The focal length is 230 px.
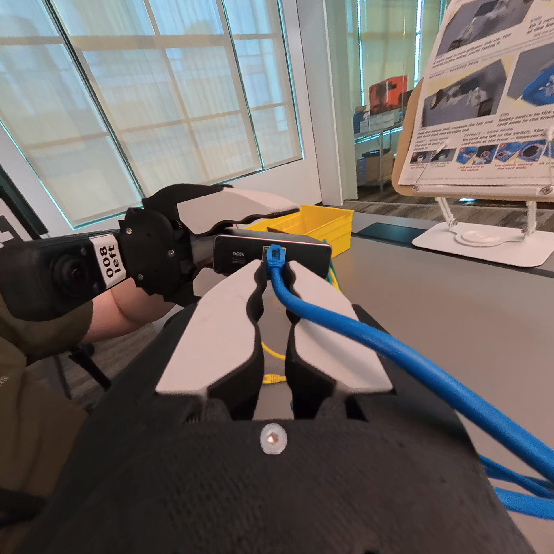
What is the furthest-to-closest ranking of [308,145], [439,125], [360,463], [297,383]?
[308,145]
[439,125]
[297,383]
[360,463]

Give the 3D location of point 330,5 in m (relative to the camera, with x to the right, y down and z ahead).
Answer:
(0.622, -3.158, 2.699)

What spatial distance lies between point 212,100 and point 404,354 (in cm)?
335.2

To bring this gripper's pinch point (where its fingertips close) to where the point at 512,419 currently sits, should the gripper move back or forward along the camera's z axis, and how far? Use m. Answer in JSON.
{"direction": "forward", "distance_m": 0.088}

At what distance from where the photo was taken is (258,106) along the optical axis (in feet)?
9.578

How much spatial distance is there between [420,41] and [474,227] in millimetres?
5799

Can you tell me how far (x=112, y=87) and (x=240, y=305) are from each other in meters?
3.105

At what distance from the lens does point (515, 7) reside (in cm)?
36.2

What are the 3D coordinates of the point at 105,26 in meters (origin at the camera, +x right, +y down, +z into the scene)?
(-1.491, -2.178, 2.020)

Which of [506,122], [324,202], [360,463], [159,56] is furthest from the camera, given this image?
[324,202]

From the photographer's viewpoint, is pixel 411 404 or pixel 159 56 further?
pixel 159 56

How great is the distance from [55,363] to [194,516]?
158.5cm

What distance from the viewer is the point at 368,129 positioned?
326.1cm

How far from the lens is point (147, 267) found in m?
0.198

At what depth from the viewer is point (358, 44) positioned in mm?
3465

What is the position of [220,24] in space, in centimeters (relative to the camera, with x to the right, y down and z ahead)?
(-59.6, -268.1, 247.0)

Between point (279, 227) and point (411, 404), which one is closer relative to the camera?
point (411, 404)

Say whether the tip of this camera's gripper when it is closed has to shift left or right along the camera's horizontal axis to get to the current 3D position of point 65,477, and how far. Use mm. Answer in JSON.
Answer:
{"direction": "left", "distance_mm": 43}

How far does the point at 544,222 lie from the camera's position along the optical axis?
187.7 centimetres

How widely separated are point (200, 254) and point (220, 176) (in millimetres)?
3040

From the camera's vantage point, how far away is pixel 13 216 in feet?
2.050

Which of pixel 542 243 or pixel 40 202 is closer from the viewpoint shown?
pixel 542 243

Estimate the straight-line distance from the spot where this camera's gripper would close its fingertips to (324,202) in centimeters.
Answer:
393.6

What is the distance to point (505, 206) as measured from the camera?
2.254 m

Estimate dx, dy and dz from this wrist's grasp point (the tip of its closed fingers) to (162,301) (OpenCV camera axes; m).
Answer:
(-0.178, 0.046, 0.220)

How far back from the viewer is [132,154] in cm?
237.1

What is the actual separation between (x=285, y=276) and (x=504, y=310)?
1.325ft
